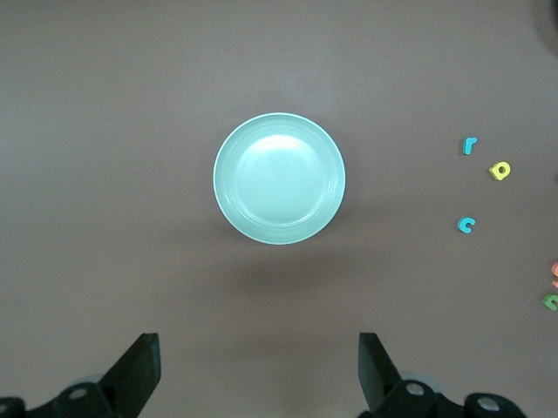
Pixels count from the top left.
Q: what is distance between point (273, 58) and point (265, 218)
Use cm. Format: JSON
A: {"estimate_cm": 23.9}
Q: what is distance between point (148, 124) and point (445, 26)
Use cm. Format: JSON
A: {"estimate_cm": 46.2}
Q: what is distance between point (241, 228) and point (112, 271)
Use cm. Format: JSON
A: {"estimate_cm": 23.5}
